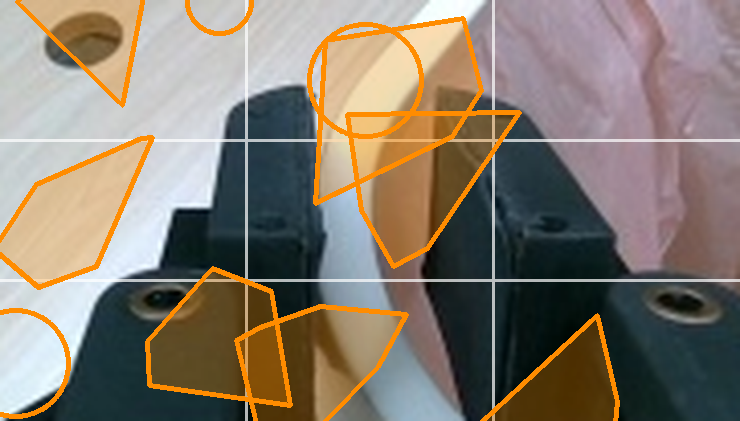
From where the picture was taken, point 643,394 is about 6.7 centimeters away.
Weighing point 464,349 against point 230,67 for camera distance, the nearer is point 464,349.
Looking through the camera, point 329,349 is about 8.6 centimeters away.
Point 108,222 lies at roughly 46.1 centimeters from the camera.
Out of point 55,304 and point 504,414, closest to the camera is point 504,414.
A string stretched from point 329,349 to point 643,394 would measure 3.0 centimeters.
